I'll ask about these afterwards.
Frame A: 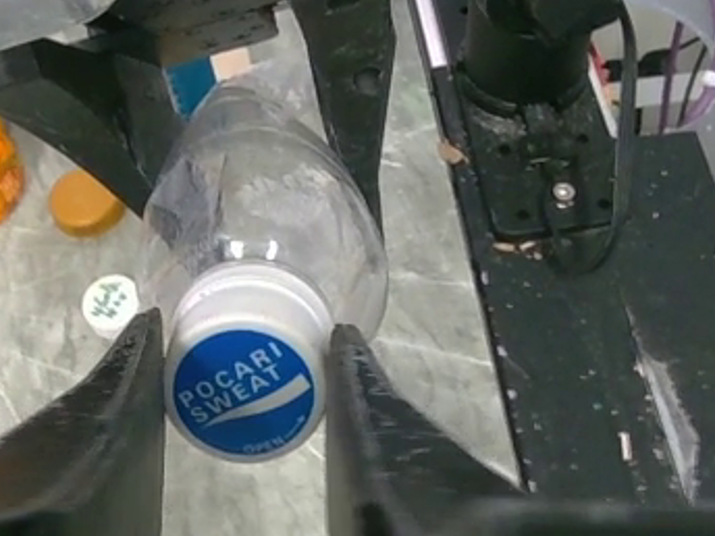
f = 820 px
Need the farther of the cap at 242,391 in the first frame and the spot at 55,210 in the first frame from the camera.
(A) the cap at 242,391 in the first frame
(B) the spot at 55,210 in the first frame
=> B
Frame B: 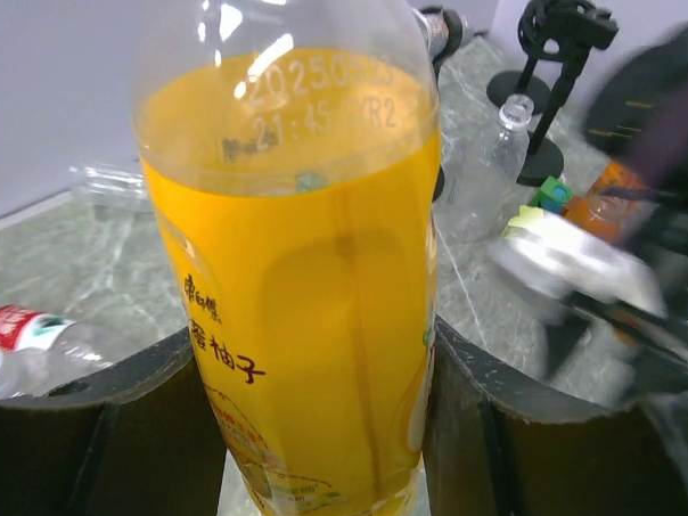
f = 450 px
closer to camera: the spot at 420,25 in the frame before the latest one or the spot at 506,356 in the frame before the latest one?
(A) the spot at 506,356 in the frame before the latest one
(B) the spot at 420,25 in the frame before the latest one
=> A
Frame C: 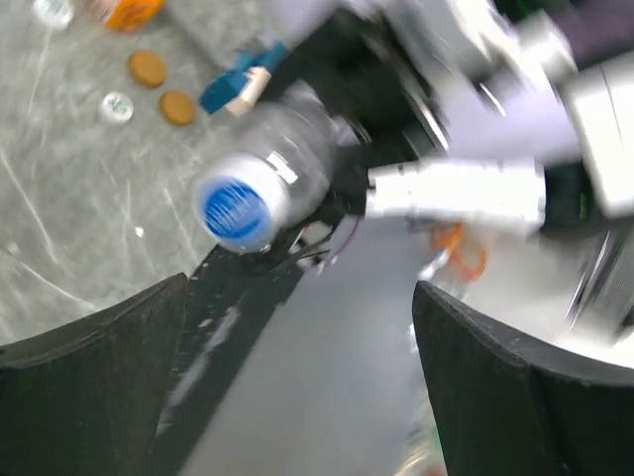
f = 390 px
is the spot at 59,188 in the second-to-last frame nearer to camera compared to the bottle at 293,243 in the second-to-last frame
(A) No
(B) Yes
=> A
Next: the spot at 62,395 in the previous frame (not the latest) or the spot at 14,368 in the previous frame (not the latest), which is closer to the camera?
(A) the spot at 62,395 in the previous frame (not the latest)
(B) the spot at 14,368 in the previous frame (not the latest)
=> A
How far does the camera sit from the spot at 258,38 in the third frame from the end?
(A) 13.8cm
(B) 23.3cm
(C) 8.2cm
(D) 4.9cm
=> B
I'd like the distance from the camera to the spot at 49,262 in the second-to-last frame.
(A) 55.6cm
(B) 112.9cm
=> A
